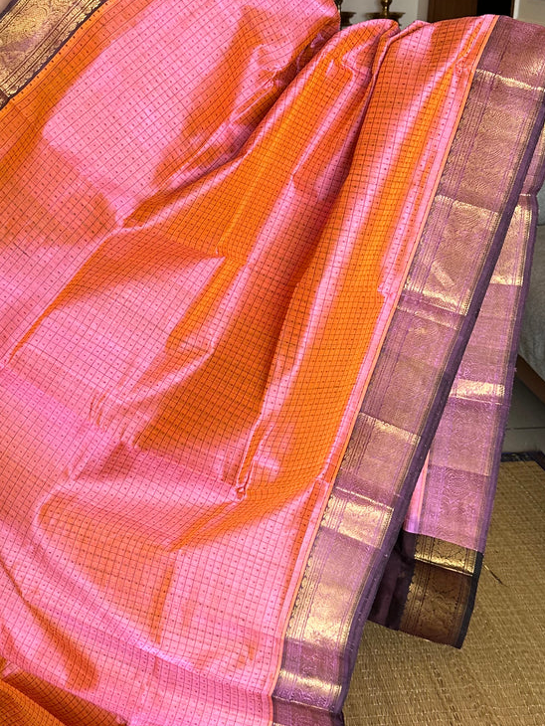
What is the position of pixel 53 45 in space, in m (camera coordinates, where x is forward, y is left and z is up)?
(1.47, 0.32, 0.47)

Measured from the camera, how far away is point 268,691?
142 centimetres

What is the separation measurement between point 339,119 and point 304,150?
0.07 metres

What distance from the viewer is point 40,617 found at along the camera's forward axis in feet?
4.71

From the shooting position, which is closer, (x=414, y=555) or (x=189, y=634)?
(x=189, y=634)

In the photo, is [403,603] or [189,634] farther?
[403,603]

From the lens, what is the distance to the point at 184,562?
1.39 m

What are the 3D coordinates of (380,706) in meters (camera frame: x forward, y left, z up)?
(1.61, -0.16, -0.50)

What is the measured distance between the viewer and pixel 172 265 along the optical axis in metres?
1.44

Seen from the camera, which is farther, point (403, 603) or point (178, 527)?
point (403, 603)

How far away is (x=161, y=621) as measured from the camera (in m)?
1.39

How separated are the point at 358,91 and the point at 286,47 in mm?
143

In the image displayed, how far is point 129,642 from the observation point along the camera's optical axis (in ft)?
4.59

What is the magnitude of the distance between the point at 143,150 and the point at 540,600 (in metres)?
1.03

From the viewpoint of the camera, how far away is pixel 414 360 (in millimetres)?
1415

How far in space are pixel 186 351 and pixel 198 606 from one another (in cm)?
33

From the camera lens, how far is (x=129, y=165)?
146 centimetres

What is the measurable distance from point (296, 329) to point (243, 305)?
0.29 feet

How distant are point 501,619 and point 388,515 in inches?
19.7

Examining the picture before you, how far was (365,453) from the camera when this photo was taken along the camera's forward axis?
141 centimetres

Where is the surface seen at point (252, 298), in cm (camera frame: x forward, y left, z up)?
(144, 3, 9)
